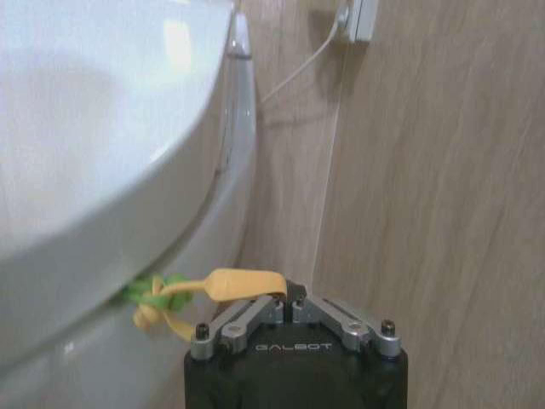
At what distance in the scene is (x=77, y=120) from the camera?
200mm

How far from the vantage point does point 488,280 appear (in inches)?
11.86

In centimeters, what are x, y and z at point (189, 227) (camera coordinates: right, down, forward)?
(-8.7, 1.4, 28.5)

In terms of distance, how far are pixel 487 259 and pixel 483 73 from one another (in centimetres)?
16.2

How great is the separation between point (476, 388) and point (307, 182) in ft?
1.858

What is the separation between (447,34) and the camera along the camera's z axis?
1.250 ft

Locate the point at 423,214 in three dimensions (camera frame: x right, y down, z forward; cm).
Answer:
(22.8, 0.7, 41.6)

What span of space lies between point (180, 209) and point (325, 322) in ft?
0.471

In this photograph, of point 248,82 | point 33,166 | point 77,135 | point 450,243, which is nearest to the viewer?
point 33,166

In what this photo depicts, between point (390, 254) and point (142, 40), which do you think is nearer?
point (142, 40)

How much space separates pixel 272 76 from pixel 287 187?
0.782 feet

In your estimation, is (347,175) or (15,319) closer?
(15,319)

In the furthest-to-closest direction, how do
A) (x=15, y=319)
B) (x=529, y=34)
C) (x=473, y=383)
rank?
(x=473, y=383), (x=529, y=34), (x=15, y=319)

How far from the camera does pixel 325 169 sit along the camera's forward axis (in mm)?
808

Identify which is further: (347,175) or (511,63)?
(347,175)

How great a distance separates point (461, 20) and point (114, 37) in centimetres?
42.4

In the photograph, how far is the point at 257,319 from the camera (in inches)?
5.63

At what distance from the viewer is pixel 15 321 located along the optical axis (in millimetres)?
135

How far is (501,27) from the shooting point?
0.983 feet

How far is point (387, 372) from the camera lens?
11.6cm

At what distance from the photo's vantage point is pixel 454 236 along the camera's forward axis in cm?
35.3

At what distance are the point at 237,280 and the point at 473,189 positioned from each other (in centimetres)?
30.5

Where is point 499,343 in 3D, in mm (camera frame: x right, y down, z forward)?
(237, 106, 285)
